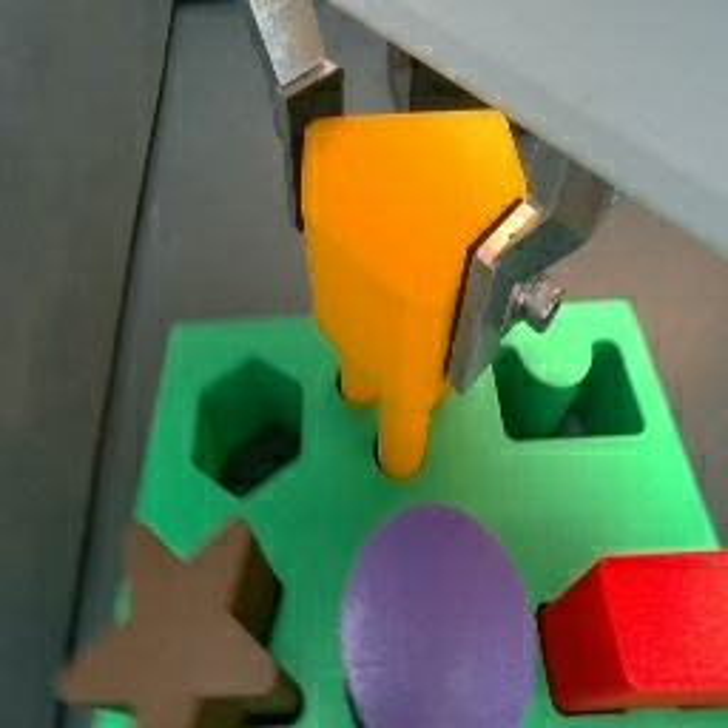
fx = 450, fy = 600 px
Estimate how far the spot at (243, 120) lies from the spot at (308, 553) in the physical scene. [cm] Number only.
30.5
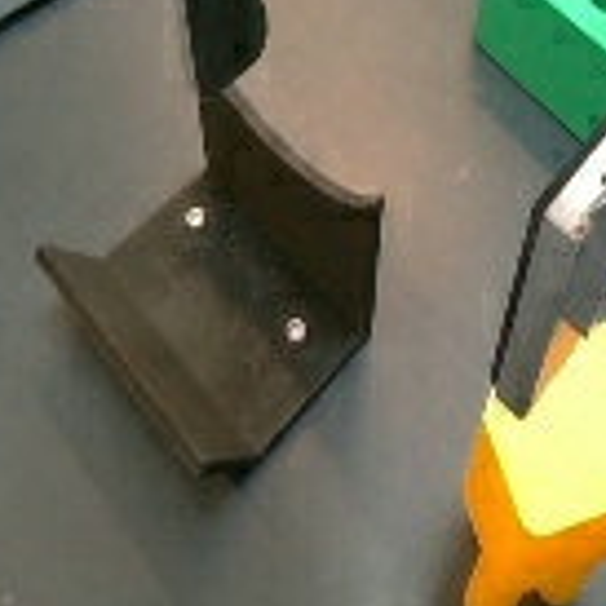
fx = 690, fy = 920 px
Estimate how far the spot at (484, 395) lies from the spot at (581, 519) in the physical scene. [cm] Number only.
13.4
